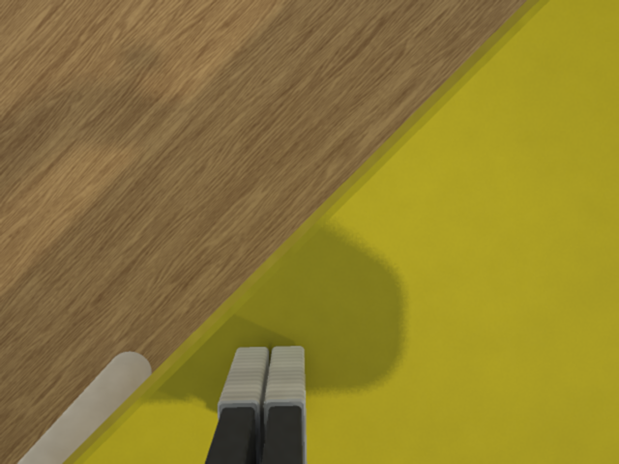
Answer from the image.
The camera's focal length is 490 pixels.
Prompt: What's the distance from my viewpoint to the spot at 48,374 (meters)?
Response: I'd estimate 1.032 meters.

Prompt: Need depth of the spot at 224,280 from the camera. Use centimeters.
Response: Depth: 101.8 centimeters.

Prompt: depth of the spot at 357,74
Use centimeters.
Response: Its depth is about 97.2 centimeters.

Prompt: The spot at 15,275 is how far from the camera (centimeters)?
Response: About 100.1 centimeters.

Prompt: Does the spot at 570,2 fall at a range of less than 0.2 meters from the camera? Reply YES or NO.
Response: YES

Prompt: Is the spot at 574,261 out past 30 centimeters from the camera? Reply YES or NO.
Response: NO

